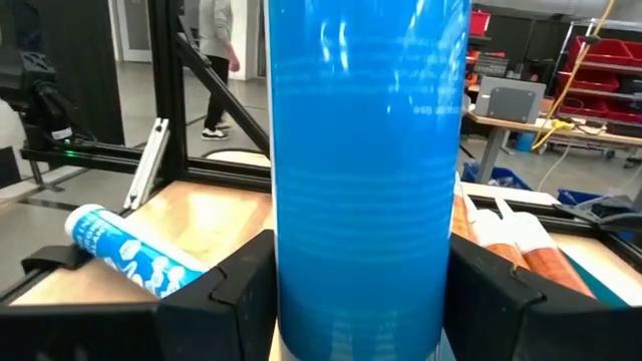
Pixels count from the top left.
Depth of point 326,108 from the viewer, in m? 0.065 m.
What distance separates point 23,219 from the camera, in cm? 173.4 cm.
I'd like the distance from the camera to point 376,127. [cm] 6.5 cm.
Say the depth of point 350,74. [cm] 6.3 cm.
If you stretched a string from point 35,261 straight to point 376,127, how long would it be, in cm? 42.7 cm.
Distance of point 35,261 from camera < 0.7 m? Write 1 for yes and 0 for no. 1
